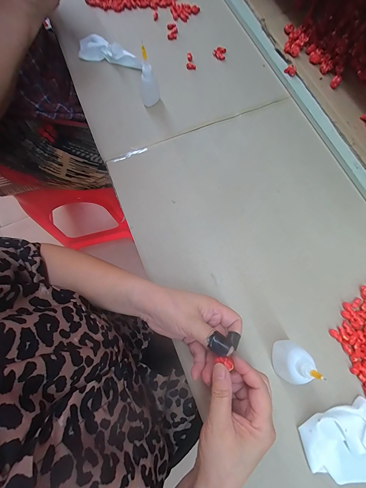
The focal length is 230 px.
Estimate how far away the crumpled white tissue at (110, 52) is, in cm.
43.7
